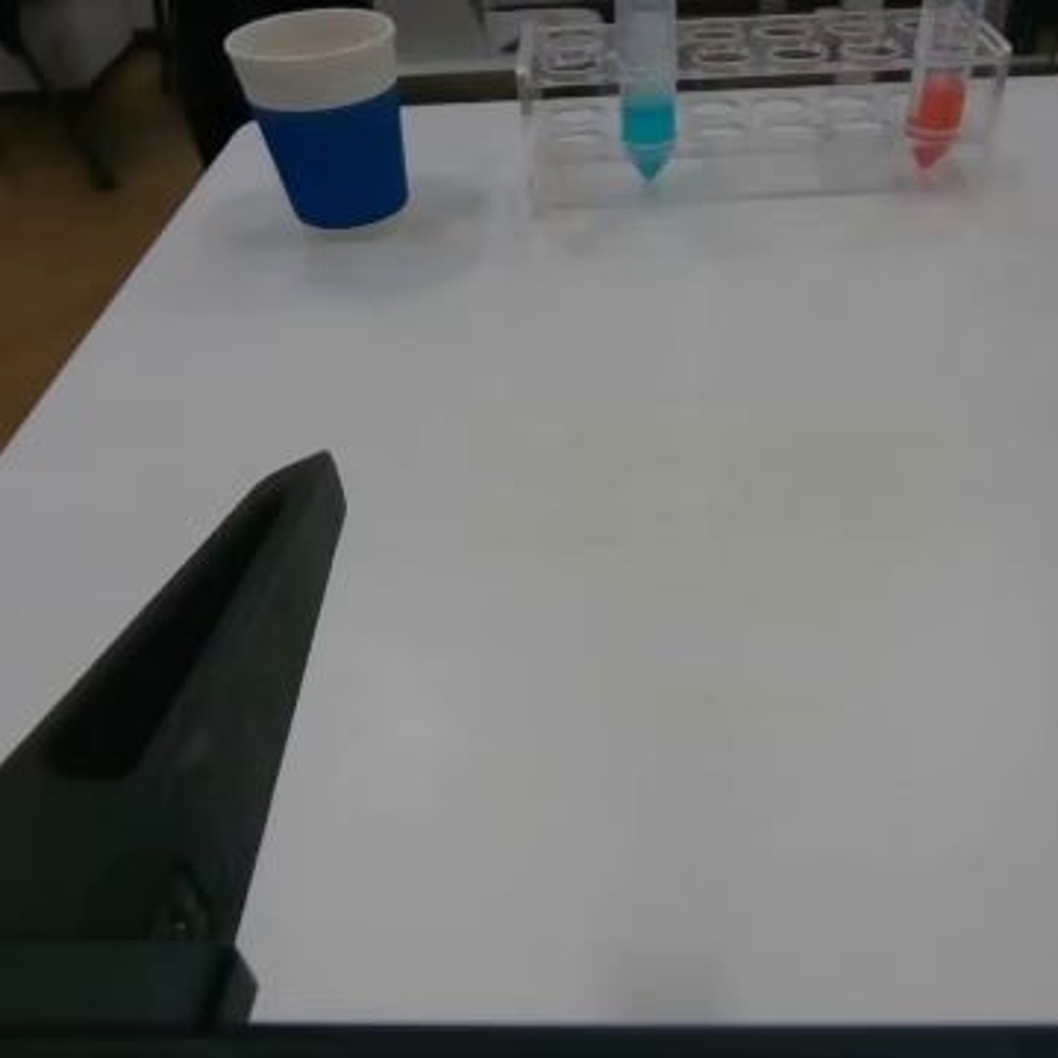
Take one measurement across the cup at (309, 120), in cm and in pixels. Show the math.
Real span ≈ 6.3 cm
Endpoints: (261, 125), (398, 112)
Apparent span = √((398 - 261)² + (125 - 112)²) = 138 px
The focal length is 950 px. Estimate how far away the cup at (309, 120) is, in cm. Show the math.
Depth = focal length × real span / apparent span = 950 × 6.3 / 138 = 43.4 cm
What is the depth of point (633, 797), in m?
0.25
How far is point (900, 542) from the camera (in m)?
0.32
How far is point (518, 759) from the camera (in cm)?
26.2
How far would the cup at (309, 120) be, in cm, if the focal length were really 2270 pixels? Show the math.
Depth = focal length × real span / apparent span = 2270 × 6.3 / 138 = 103.6 cm
